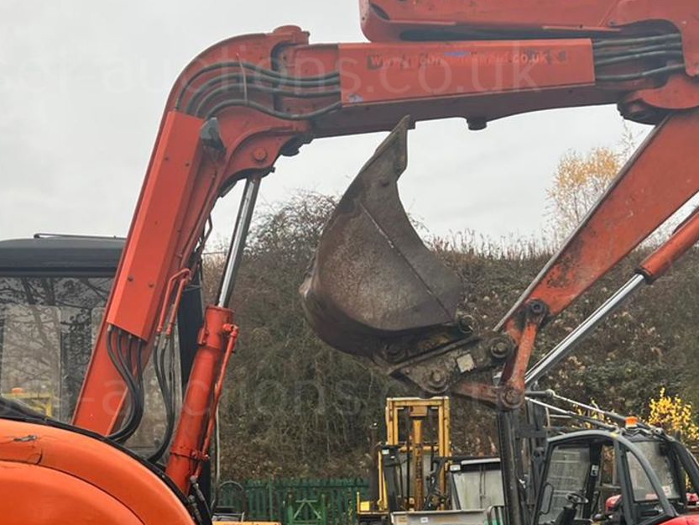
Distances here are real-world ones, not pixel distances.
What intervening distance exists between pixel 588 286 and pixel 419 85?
2325 millimetres

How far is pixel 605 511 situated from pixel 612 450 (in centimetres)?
69

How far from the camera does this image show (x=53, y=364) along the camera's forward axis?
15.2 ft

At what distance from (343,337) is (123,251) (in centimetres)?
158

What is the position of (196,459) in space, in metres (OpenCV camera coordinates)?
(-0.69, 0.89, 4.59)

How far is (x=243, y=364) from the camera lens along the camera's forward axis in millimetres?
23999

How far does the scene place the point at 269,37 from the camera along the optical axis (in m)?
5.27

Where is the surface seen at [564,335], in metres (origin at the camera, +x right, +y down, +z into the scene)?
(5.07, 1.81, 25.64)

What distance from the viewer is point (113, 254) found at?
4868 mm

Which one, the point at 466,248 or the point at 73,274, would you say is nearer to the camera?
the point at 73,274

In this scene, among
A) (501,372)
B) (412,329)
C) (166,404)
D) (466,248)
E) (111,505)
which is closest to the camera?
(111,505)

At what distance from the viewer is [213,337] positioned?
473 cm

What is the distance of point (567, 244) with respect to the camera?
707 centimetres

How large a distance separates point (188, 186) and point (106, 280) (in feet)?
1.95

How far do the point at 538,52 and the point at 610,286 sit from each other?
20.1 m

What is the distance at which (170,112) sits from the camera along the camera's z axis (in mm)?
5029

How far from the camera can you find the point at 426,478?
16.9m

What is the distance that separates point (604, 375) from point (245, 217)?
23.7 metres

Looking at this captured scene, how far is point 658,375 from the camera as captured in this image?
27.3 metres

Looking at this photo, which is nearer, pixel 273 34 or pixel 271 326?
pixel 273 34

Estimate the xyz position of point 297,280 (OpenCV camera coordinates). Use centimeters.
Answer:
(-123, 44, 2407)

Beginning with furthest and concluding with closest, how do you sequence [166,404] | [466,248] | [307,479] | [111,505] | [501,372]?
[466,248], [307,479], [501,372], [166,404], [111,505]

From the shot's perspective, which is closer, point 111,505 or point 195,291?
point 111,505
